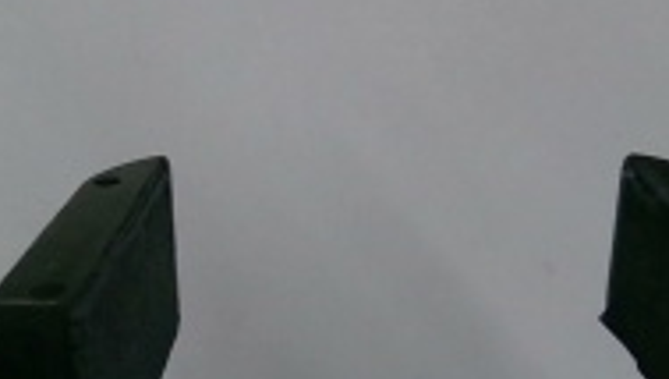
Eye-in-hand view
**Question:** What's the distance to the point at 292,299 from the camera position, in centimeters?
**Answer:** 20 cm

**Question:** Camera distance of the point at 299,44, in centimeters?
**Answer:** 24 cm

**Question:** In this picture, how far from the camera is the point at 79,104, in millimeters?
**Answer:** 203 mm

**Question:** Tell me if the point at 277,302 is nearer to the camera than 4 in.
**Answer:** no

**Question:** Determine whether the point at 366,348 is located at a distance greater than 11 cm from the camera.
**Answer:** yes

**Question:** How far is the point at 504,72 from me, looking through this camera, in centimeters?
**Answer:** 26 cm

